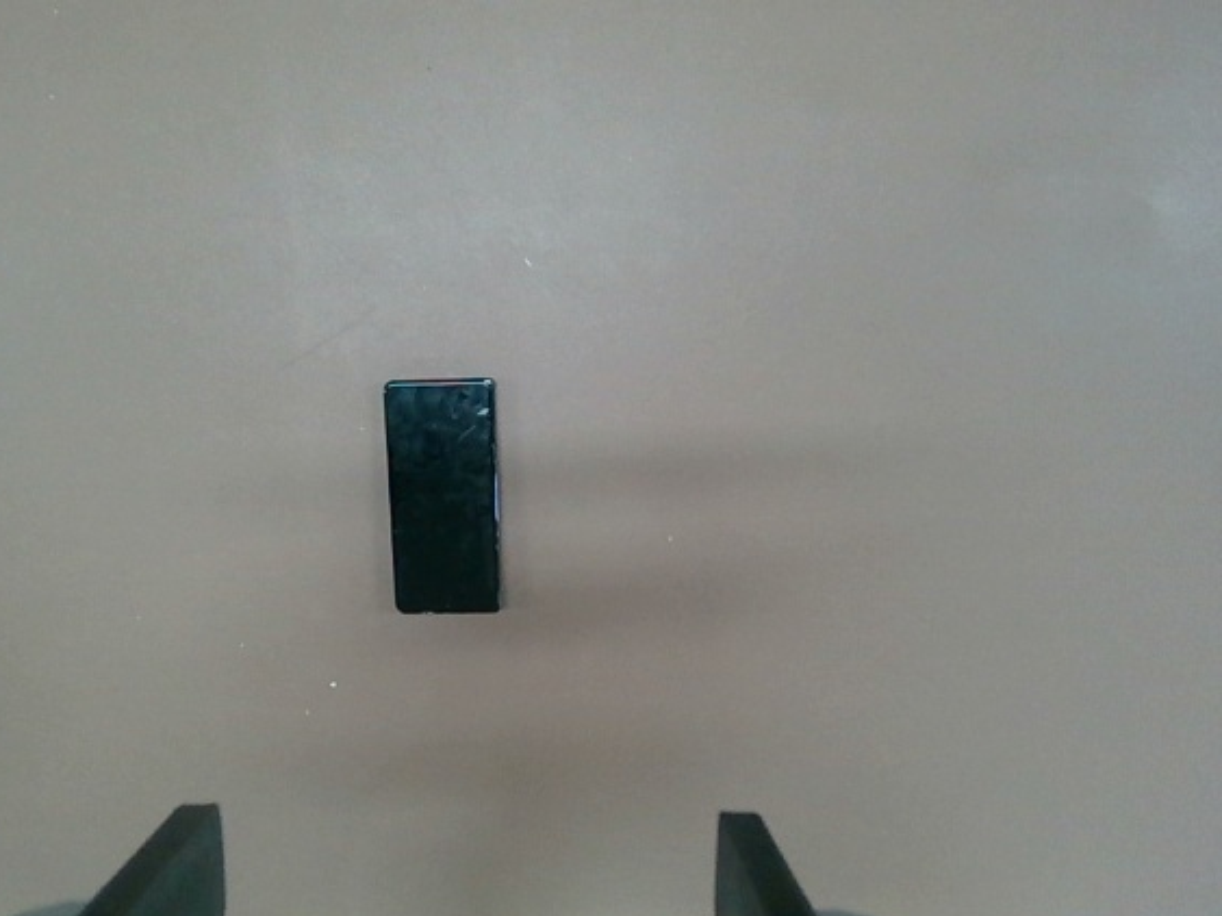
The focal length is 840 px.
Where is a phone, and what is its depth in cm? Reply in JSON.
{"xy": [443, 446], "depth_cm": 54.8}
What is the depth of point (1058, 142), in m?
0.51
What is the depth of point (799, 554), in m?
0.57
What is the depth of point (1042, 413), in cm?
54.8
